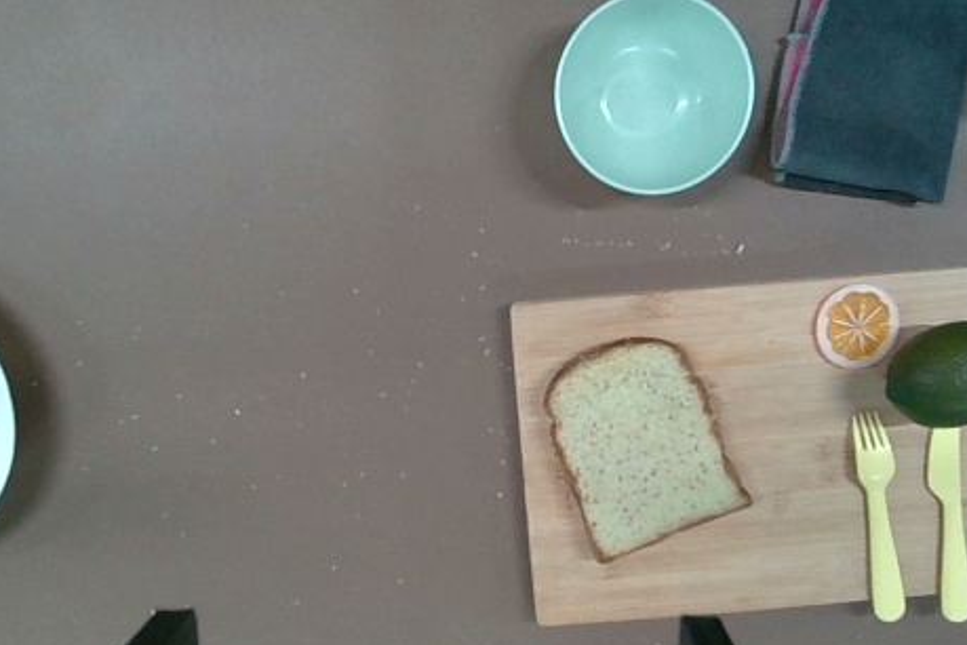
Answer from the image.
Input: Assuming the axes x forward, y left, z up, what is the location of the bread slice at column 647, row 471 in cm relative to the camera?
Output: [55.3, -10.0, -9.0]
